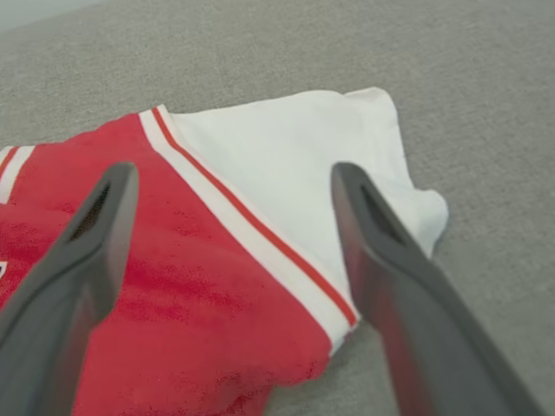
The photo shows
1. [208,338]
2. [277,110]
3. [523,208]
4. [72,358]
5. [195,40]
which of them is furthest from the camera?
[195,40]

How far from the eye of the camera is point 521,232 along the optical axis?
21.4cm

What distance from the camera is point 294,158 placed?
0.234 m

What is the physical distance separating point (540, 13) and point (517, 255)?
18.4 cm

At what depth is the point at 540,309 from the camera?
7.66 inches

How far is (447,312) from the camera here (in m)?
0.077

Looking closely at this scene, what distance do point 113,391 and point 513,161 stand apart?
0.642ft

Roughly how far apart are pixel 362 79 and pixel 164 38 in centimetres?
14.4

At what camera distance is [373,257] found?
8.7 centimetres

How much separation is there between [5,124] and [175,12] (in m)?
0.151

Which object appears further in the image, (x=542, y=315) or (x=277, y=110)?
(x=277, y=110)

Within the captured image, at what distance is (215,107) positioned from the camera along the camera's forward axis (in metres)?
0.271

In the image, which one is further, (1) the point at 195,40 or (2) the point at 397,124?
(1) the point at 195,40

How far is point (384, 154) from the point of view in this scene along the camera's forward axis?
0.776 feet

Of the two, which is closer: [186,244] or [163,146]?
[186,244]

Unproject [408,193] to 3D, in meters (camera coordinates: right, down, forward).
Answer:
(0.055, -0.007, 0.213)

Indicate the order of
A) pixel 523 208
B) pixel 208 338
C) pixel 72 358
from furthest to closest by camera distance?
pixel 523 208, pixel 208 338, pixel 72 358

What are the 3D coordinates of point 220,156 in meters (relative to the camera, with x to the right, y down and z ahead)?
(-0.028, -0.026, 0.239)

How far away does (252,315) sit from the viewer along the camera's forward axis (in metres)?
0.179

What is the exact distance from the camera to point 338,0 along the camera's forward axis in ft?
1.086

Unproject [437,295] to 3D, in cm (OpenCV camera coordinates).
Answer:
(2.5, 1.3, 8.0)

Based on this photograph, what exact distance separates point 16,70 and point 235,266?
10.06 inches

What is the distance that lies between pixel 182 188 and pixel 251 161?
0.037 metres
